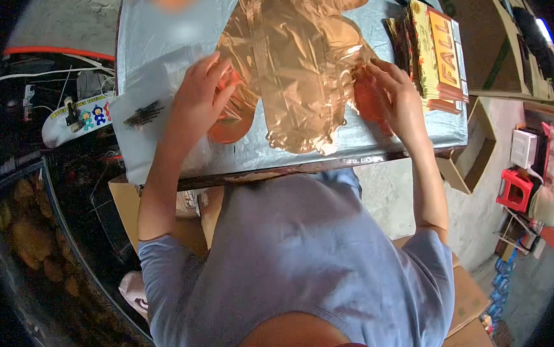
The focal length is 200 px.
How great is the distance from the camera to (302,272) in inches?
7.75

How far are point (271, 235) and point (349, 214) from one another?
0.106 meters

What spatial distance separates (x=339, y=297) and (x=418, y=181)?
244 mm

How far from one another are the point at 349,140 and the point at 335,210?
163 millimetres

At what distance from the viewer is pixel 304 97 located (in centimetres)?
34.1

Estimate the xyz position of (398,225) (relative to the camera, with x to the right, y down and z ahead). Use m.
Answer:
(0.902, 0.390, 1.215)

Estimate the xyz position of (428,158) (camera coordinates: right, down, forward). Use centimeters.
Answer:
(24.9, -2.3, 25.0)

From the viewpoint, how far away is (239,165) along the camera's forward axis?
38.3 cm

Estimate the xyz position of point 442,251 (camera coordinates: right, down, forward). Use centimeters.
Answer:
(26.5, 12.8, 21.1)

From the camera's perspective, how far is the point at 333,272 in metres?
0.190

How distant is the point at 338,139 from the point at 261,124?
0.149 m

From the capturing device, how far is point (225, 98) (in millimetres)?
275

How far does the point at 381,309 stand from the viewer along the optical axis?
0.149m

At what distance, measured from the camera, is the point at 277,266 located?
0.683ft

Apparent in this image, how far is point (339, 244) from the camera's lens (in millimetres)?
214

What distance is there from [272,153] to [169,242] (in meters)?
0.248

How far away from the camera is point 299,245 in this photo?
0.223 m
